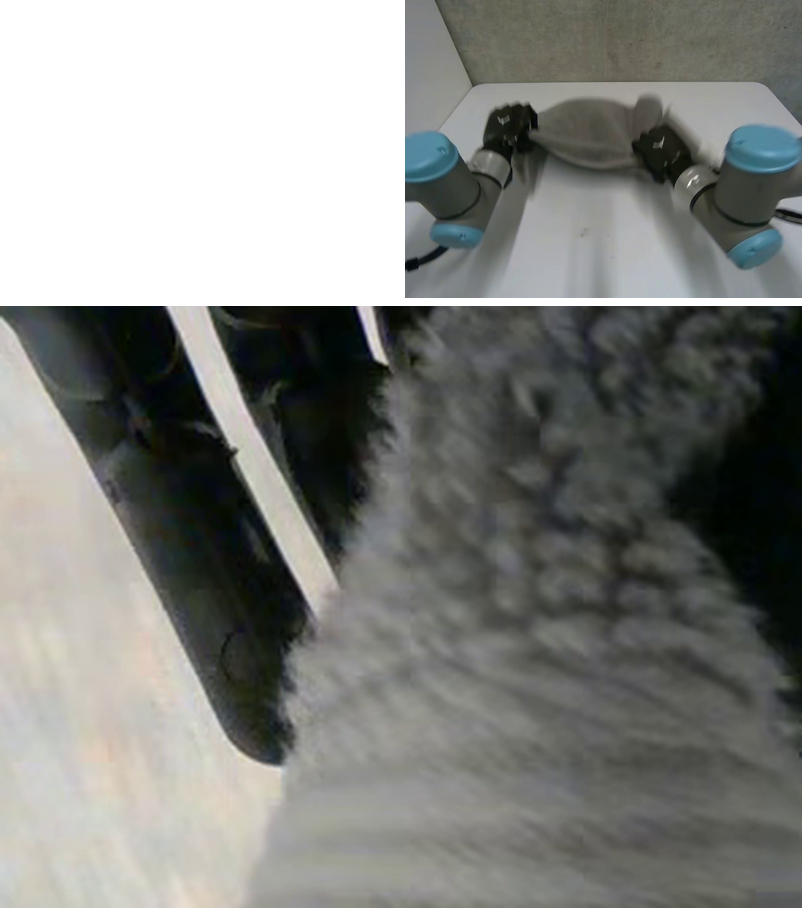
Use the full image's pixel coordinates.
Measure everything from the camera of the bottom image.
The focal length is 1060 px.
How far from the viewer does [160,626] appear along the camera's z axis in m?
0.618

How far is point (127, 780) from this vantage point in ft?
2.008

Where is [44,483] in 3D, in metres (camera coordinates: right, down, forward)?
(-0.187, -0.064, 0.618)

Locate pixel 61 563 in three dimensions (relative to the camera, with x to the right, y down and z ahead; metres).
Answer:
(-0.180, -0.021, 0.616)

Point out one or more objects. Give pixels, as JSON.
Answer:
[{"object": "towel", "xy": [533, 884]}]

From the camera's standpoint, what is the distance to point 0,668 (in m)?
0.611

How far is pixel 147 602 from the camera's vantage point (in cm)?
61.8

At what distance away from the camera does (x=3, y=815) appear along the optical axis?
0.606 metres

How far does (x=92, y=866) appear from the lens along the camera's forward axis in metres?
0.608

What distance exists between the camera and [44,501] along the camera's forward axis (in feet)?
2.027

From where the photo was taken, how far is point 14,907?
60.3 cm
